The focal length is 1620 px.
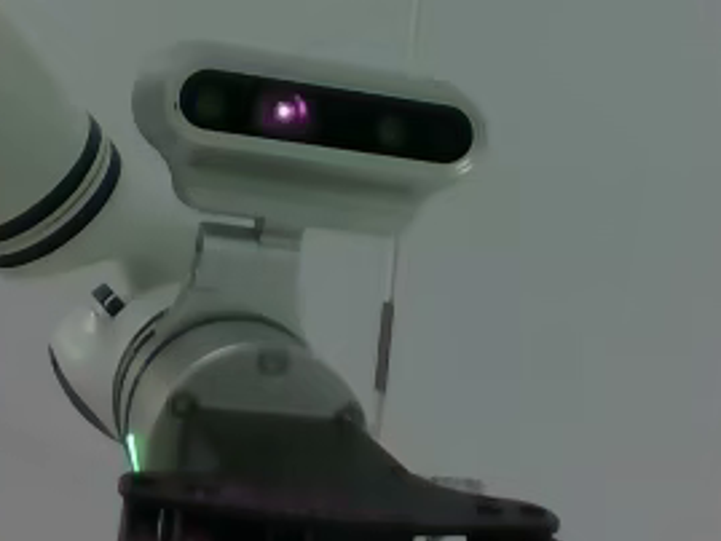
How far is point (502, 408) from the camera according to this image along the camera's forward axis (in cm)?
75.6

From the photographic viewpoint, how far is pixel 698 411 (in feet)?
2.493

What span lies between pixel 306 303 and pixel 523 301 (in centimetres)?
10.0

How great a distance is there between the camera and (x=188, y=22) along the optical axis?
720 mm

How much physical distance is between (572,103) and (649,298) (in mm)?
98

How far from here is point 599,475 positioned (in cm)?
76.3

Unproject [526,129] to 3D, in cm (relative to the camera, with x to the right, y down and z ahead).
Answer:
(7.6, -6.4, 73.7)

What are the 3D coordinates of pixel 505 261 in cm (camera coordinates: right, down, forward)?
(6.6, -0.4, 74.6)

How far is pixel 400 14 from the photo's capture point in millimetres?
726

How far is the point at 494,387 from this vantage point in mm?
754

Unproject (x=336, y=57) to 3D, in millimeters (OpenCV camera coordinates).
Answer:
(-11, -96, 726)

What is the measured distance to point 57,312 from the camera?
2.415ft

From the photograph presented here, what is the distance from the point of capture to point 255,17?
0.722 m

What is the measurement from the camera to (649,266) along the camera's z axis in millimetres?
749
